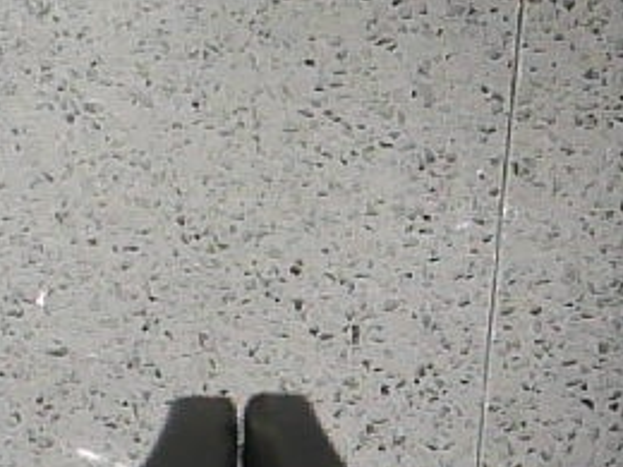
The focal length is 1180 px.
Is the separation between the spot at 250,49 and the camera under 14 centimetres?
no
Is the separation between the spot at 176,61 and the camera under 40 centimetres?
yes
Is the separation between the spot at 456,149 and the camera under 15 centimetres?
no
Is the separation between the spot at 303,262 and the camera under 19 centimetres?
no
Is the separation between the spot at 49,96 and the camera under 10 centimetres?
no
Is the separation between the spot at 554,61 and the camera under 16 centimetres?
no
